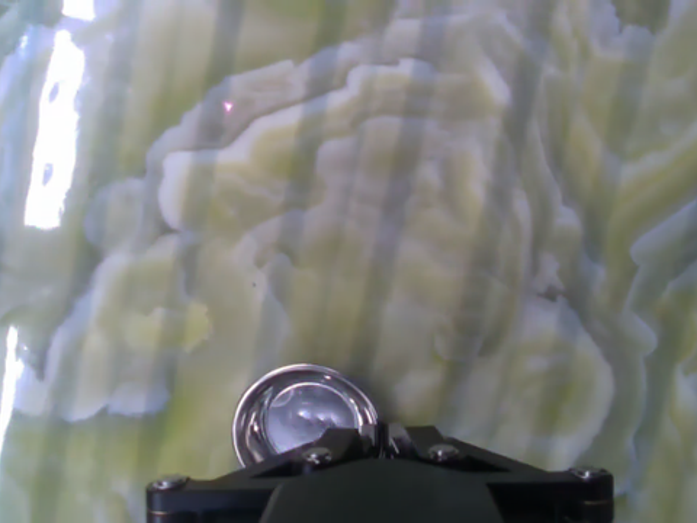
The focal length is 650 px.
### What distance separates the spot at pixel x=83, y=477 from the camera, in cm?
Somewhere near 29.1 cm.

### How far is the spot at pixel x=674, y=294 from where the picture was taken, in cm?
25.6 cm or so.

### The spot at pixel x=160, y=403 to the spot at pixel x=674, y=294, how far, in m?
Straight line: 0.217 m.

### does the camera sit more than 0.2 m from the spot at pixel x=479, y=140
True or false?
true

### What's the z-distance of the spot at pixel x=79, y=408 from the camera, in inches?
About 11.4 in from the camera.

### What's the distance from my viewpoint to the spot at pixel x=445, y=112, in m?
Somewhere near 0.258 m.

